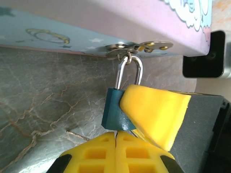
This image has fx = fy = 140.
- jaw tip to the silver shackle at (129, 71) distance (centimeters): 8.7
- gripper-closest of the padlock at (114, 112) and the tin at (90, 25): padlock
